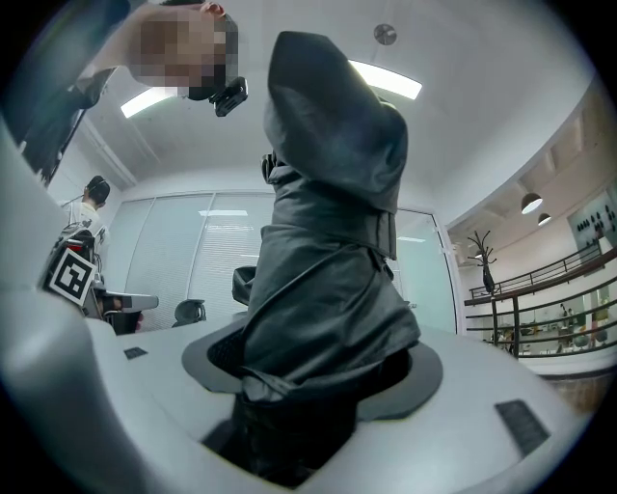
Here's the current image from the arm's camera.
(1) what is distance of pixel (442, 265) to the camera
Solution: 1.49 m
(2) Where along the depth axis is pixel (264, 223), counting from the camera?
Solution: 1.45 m
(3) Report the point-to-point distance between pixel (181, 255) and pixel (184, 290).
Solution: 0.38 m
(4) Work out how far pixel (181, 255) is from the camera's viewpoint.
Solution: 1.23 m
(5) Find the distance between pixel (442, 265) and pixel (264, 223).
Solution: 2.23 m
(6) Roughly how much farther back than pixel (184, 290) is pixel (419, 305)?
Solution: 0.17 m
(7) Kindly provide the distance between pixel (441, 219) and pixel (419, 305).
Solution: 1.34 m
